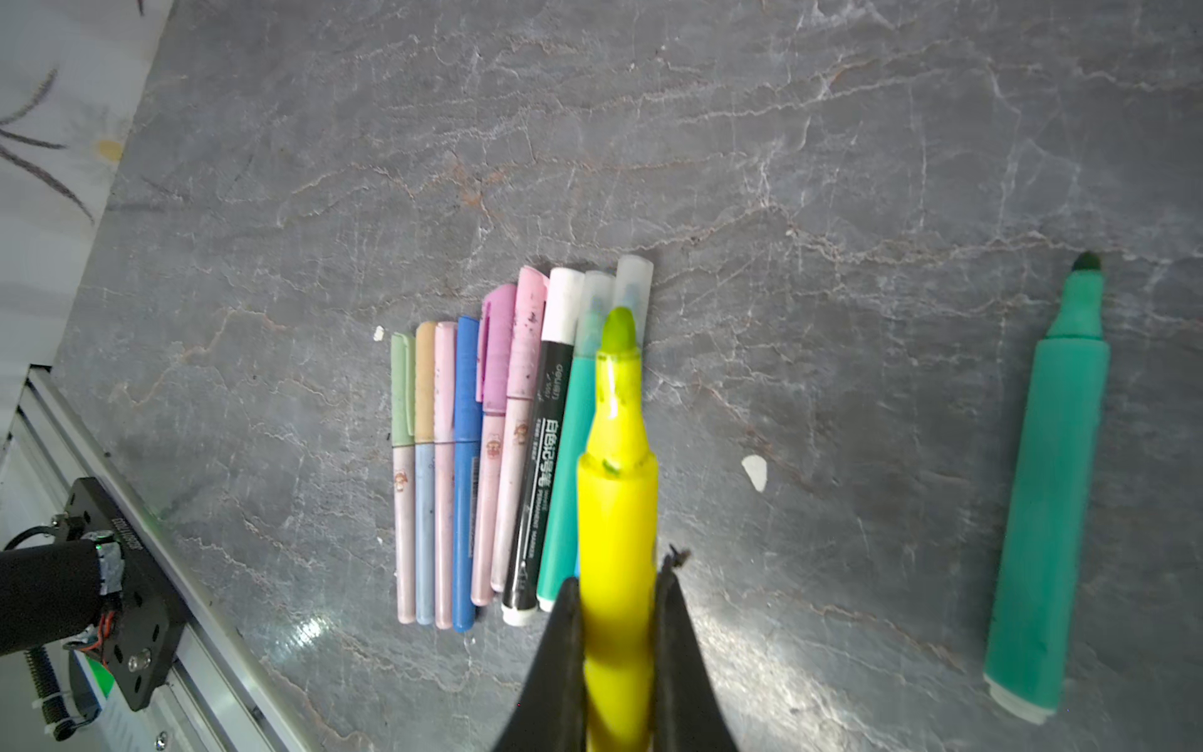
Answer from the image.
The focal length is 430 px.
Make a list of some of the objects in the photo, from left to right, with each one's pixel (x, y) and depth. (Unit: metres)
1. green capped pen: [403, 347]; 0.226 m
2. blue pen: [424, 553]; 0.205 m
3. pink pen: [445, 340]; 0.212 m
4. blue pen: [468, 415]; 0.204 m
5. pink pen: [495, 338]; 0.202 m
6. pink pen: [532, 288]; 0.197 m
7. green highlighter: [1027, 643]; 0.115 m

